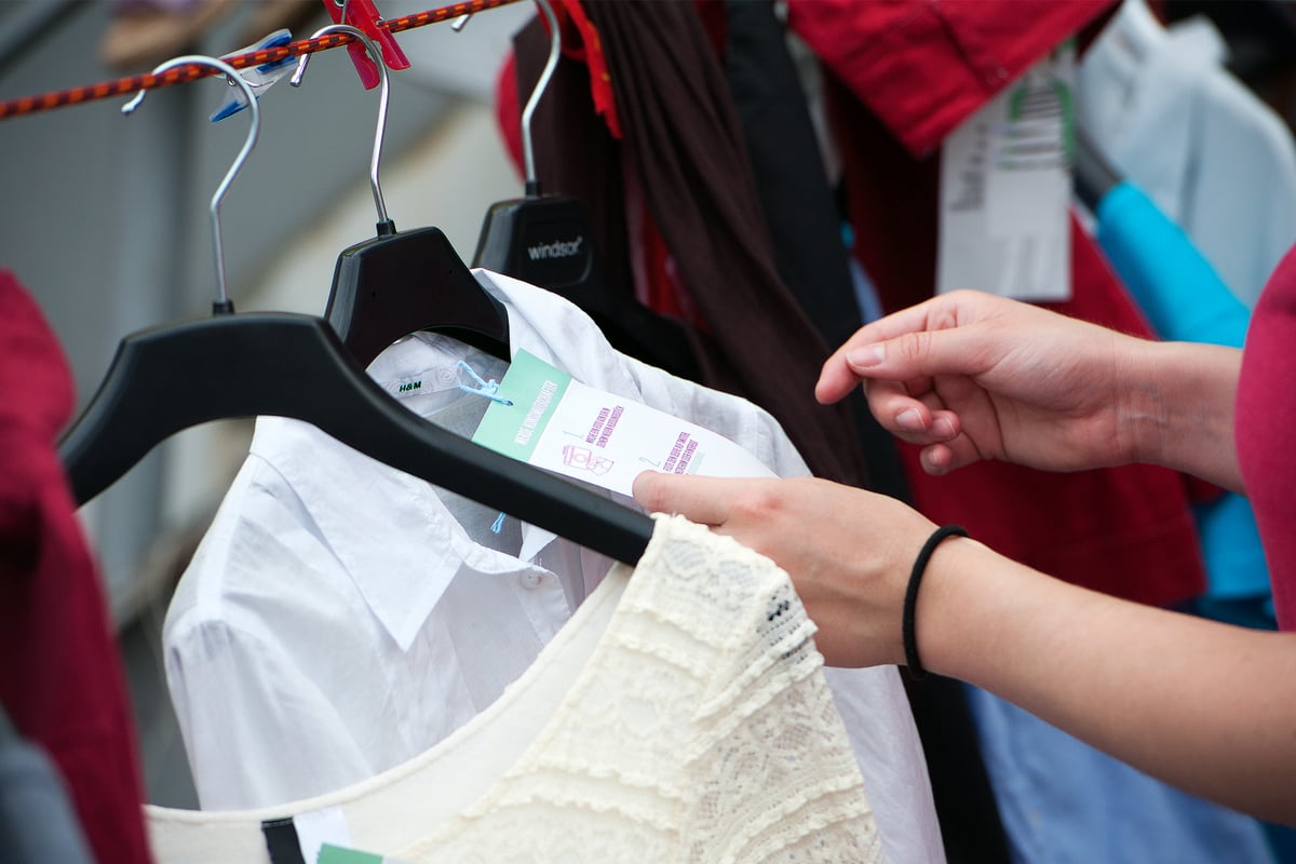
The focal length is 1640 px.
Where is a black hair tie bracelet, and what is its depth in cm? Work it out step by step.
Position in the image: (913, 596)
Endpoints: (909, 677), (942, 525)
Apparent size = √((942 - 909)² + (677 - 525)²) = 156 px
True size ≈ 5.6 cm
Distance from the camera = focal length · true size / apparent size = 1640 · 5.6 / 156 = 58.9 cm
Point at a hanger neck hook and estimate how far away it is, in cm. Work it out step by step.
Position in the image: (235, 163)
Endpoints: (202, 54), (231, 311)
Apparent size = √((231 - 202)² + (311 - 54)²) = 259 px
True size ≈ 9.3 cm
Distance from the camera = focal length · true size / apparent size = 1640 · 9.3 / 259 = 58.9 cm
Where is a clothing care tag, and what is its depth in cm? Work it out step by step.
Position in the image: (601, 432)
Endpoints: (491, 406), (773, 475)
Apparent size = √((773 - 491)² + (475 - 406)²) = 290 px
True size ≈ 11.4 cm
Distance from the camera = focal length · true size / apparent size = 1640 · 11.4 / 290 = 64.5 cm
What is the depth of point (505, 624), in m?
0.69
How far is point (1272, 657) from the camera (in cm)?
52.7
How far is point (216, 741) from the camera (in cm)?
59.5
